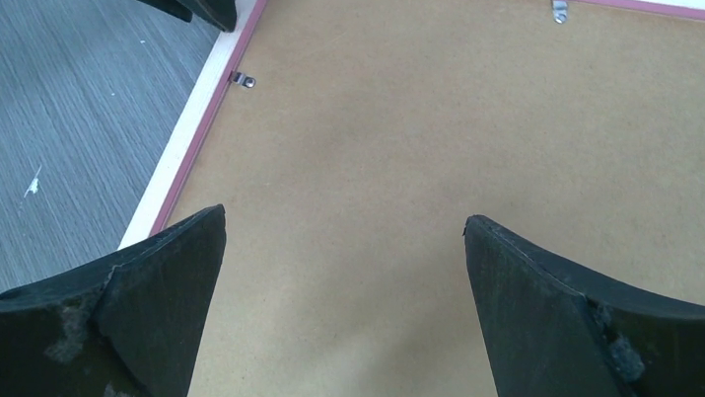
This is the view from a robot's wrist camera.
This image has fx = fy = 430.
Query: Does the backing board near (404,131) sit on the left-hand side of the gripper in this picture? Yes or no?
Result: No.
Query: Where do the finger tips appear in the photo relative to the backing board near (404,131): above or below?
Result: Below.
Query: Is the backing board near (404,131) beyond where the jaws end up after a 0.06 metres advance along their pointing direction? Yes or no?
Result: Yes.
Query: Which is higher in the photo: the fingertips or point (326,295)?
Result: The fingertips.
